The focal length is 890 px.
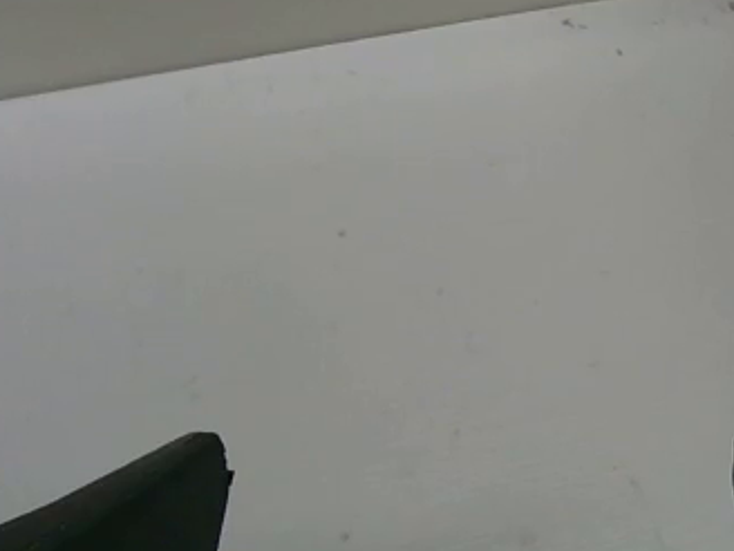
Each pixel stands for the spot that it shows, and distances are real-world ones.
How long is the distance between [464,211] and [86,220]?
0.177 metres

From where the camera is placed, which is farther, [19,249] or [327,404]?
[19,249]

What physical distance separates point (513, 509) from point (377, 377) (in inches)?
3.10

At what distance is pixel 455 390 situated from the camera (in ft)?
1.078

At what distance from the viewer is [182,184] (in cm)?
44.9

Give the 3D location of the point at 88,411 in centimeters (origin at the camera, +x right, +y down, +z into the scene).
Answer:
(-10.4, 5.2, 35.0)

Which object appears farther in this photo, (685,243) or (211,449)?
(685,243)

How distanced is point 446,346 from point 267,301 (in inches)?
3.19

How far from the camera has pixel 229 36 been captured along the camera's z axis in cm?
52.4

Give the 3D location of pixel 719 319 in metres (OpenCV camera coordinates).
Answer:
(0.139, 0.017, 0.333)

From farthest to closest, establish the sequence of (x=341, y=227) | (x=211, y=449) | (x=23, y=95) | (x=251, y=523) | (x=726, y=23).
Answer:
(x=23, y=95) > (x=726, y=23) > (x=341, y=227) > (x=251, y=523) > (x=211, y=449)

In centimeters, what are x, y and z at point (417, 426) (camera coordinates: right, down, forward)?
(1.8, 5.5, 31.9)

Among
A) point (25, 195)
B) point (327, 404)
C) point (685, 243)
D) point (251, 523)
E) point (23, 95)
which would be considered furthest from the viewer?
point (23, 95)

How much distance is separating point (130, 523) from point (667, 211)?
32.0cm

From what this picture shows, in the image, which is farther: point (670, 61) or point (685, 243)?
point (670, 61)

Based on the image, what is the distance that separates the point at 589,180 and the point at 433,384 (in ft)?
0.455

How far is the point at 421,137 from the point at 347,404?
0.561 feet

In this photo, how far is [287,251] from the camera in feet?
1.316

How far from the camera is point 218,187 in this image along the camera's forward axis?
1.456 feet

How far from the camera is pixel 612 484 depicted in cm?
28.7

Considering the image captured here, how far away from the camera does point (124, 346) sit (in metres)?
0.373

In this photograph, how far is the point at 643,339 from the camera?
1.087 feet

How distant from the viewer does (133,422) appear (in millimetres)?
342
